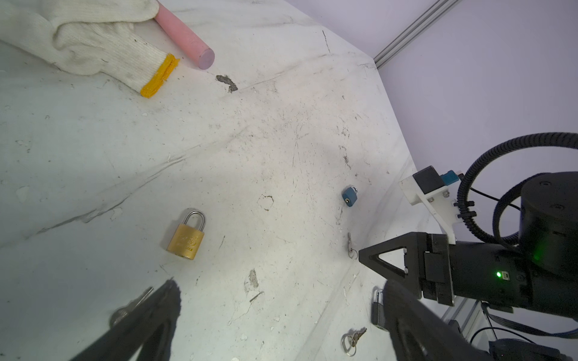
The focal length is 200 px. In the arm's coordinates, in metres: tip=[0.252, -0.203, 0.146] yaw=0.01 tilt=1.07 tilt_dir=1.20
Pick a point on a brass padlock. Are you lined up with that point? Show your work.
Brass padlock: at (186, 235)
Going straight down, the gripper lands at: (202, 294)
Gap right in the image ≈ -0.027 m
Gap up in the image ≈ 0.045 m
Image right, in the arm's axes = (cos(yaw), sin(yaw)) = (cos(0.01), sin(0.01)) = (1.000, 0.010)
Image up, in the arm's axes = (-sin(yaw), cos(yaw)) = (-0.010, 1.000)
Move = gap right · image right + gap up · image up = -0.027 · (1.000, 0.010) + 0.045 · (-0.010, 1.000) = (-0.027, 0.045) m
Goal = tip + move = (0.252, -0.203) + (-0.027, 0.045) = (0.225, -0.158) m
Distance to move = √((-0.027)² + 0.045²) = 0.052 m
Lined up (within 0.02 m)? 0.052 ≥ 0.02, so no
